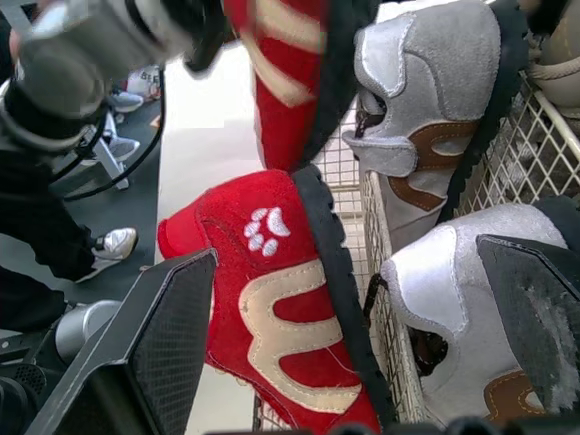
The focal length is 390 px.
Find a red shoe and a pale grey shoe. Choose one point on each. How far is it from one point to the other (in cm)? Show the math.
Red shoe: at (287, 330), depth ≈ 14.4 cm
Pale grey shoe: at (438, 67), depth ≈ 15.3 cm
Offset in the image plane ≈ 11.7 cm
Depth offset = 15.3 − 14.4 = 0.9 cm
Distance = √(offset in the image plane² + depth offset²) = √(11.7² + 0.9²) = 11.7 cm
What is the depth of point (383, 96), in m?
0.162
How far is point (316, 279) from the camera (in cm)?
14.3
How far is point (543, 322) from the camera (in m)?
0.076
